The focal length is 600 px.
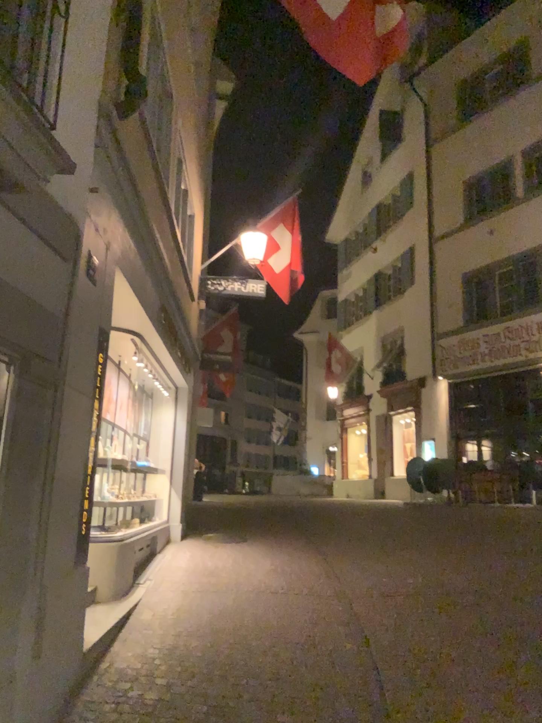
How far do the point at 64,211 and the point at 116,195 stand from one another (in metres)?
1.18

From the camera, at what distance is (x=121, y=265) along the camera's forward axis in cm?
463

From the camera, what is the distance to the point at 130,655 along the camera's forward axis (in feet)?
13.0

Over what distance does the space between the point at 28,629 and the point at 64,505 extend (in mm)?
645

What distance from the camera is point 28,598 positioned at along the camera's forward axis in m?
2.77

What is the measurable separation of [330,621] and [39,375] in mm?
3190

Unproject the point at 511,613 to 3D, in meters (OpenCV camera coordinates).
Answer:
(1.96, 2.11, 4.91)

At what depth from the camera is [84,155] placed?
10.8 feet

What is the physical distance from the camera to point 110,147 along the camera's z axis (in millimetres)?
3928

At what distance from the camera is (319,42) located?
12.7 feet

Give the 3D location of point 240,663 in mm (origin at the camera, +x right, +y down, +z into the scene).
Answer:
(-194, 2008, 3910)

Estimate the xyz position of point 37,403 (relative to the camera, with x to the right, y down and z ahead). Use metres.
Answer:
(-1.10, 0.24, 2.85)

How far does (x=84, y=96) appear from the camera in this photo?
3.24m

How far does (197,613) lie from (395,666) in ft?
5.43

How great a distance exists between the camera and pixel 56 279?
300 cm

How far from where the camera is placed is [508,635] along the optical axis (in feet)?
14.6
